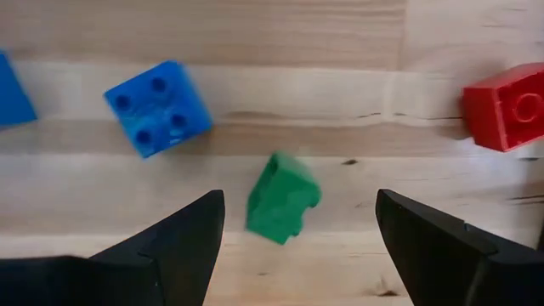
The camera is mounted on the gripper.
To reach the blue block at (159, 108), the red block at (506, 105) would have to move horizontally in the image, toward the left.
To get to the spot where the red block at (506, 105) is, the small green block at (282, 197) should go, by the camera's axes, 10.6 cm to the right, 4.1 cm up and 1.2 cm forward.
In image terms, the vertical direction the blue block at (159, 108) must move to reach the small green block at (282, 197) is down.
